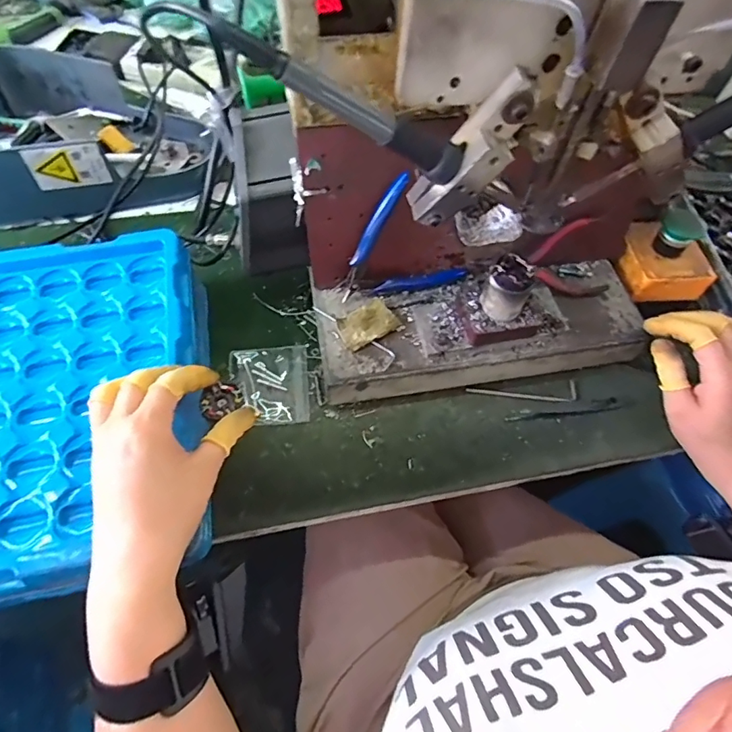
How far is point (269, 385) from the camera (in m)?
0.442
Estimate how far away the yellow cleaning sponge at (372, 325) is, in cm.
42.1
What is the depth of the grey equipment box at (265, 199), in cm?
43.6
